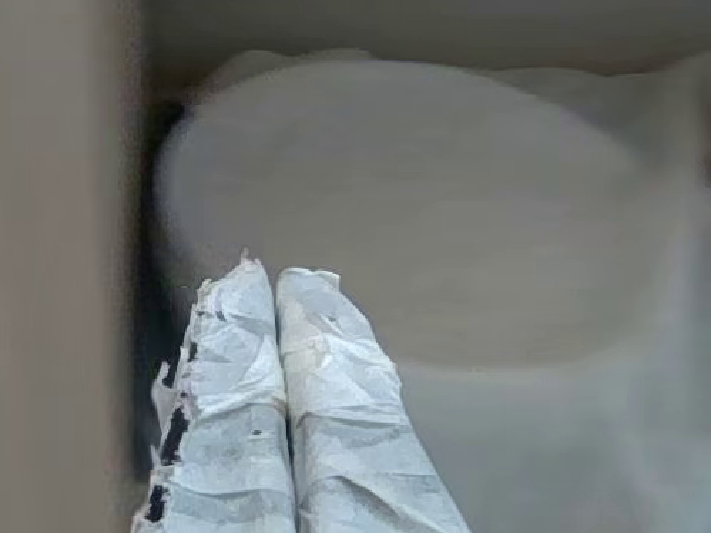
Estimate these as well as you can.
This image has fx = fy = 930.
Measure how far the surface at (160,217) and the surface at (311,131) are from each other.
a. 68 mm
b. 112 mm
b.
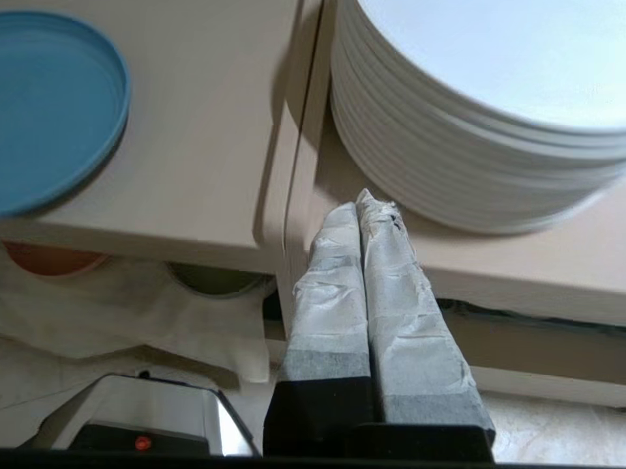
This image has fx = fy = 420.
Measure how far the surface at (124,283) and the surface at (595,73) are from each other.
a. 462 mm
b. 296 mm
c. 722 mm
c.
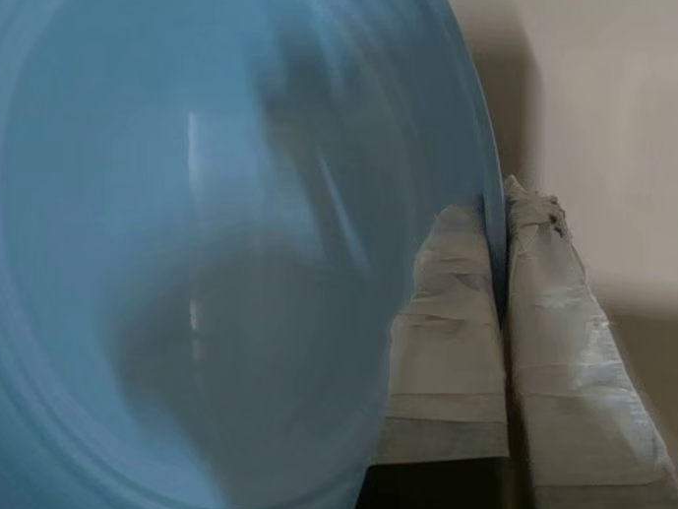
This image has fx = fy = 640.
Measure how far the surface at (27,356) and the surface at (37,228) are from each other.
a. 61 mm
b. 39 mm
b.
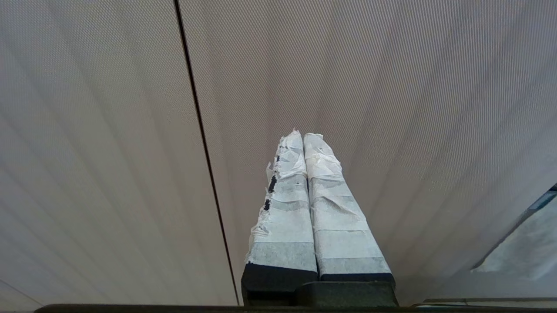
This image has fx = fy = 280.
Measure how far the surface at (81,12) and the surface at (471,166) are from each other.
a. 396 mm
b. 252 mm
a.
